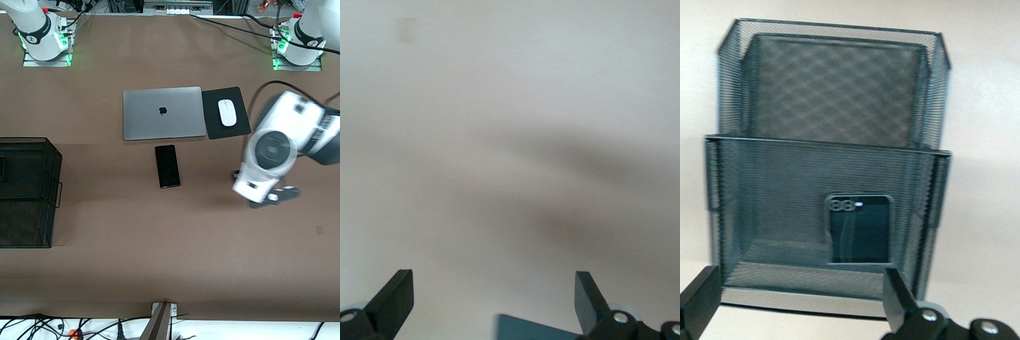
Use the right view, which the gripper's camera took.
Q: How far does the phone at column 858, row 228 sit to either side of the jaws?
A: 52 millimeters to the right.
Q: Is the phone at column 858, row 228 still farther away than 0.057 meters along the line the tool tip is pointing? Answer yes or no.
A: Yes.
